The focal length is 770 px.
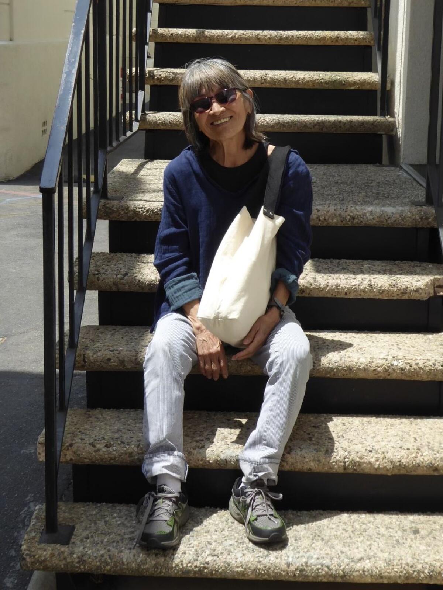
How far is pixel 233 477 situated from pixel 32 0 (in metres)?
9.17

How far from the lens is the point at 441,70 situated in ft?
13.3

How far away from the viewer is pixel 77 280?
9.34 feet

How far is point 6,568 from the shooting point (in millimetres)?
2389

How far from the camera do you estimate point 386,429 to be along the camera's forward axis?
257cm

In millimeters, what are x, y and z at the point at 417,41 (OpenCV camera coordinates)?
(1025, -1329, 4031)

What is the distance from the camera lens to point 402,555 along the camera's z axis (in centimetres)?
219

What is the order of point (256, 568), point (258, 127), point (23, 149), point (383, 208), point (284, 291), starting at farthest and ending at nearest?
point (23, 149), point (258, 127), point (383, 208), point (284, 291), point (256, 568)

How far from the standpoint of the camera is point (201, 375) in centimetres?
270

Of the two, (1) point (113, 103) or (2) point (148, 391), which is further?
(1) point (113, 103)

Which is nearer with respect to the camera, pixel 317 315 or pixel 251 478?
pixel 251 478

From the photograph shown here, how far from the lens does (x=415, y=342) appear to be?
283cm

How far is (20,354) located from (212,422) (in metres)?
1.75

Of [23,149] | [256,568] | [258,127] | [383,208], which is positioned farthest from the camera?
[23,149]

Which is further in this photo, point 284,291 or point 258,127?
point 258,127

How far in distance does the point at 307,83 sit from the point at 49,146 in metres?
2.19

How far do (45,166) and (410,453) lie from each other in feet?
4.63

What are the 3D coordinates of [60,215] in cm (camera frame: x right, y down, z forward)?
(-50, -25, 239)

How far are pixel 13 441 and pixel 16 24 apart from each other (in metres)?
7.41

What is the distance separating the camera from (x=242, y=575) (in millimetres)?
2156

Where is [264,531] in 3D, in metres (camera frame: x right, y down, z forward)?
(0.12, 0.68, 2.21)

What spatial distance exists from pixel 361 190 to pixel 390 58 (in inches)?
60.3

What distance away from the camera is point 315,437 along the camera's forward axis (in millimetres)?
2512
